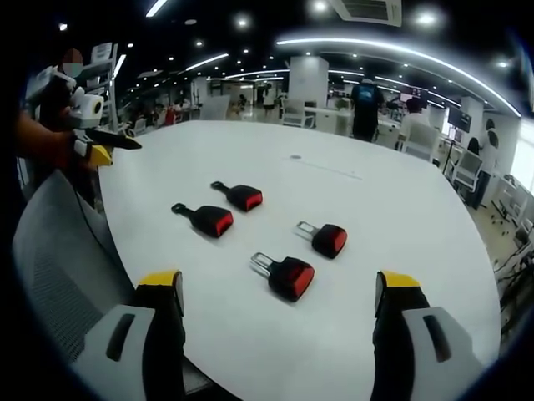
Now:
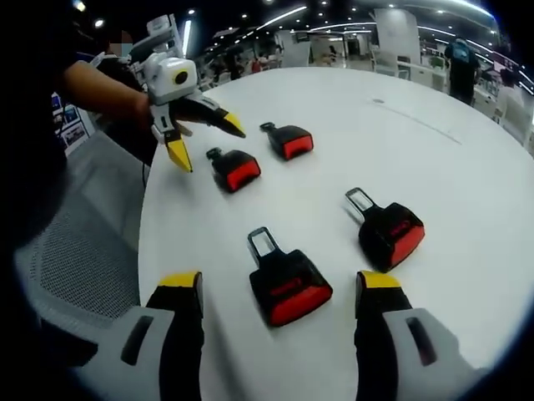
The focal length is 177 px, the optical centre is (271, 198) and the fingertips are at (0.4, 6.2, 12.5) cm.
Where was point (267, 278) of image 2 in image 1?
[280, 273]
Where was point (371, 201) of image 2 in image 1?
[312, 226]
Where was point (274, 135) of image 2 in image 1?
[231, 193]
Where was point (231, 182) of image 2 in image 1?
[217, 230]
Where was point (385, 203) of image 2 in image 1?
[321, 225]
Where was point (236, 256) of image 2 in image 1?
[244, 275]
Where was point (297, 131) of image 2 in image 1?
[249, 190]
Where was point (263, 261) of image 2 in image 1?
[271, 268]
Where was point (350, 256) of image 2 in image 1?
[312, 255]
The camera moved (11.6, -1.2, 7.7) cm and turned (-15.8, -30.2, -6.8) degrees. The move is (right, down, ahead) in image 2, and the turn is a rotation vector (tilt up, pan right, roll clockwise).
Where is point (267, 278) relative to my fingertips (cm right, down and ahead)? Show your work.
Match in image 1: (280, 273)
Lens distortion: small
Without the rotation = (280, 273) rotated by (15.8, 30.2, 6.8) degrees = (374, 233)
Shift in x = 374 - 267 = 107 px
Pixels from centre = 374 - 271 = 103 px
Depth = (focal length × move right - pixels from centre × move ahead) / shift = (177 × 11.6 - 103 × 7.7) / 107 = (2053.2 - 793.1) / 107 = 1260.1 / 107 = 11.8 cm
Right of the camera ≈ -0.3 cm
Down from the camera ≈ 5.7 cm
From the fingertips = (right, down, depth) - fingertips = (-0.3, 5.7, 11.8) - (0.4, 6.2, 12.5) = (-0.7, -0.5, -0.7) cm
Is that point where the fingertips would close? yes
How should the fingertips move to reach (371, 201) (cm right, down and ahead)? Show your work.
Match in image 1: (312, 226)
Lens distortion: too large to triangulate
Depth ≈ 15.8 cm
Right of the camera ≈ 10.1 cm
Down from the camera ≈ 0.3 cm
From the fingertips = (right, down, depth) - fingertips = (10.1, 0.3, 15.8) - (0.4, 6.2, 12.5) = (9.7, -5.9, 3.3) cm
Is that point where the fingertips would close? no
